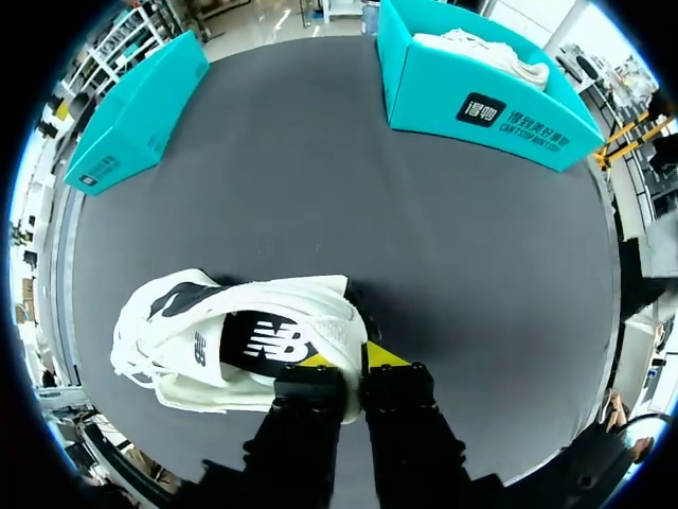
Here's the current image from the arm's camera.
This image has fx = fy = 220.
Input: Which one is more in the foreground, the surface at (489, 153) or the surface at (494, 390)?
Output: The surface at (494, 390).
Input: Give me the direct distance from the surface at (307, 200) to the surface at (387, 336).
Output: 0.178 meters.
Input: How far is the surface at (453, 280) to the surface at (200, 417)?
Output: 0.406 meters.
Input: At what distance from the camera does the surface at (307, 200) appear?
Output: 0.249 meters.
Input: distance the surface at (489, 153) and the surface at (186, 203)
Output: 0.456 meters.
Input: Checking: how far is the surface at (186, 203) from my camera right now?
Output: 0.245 meters.
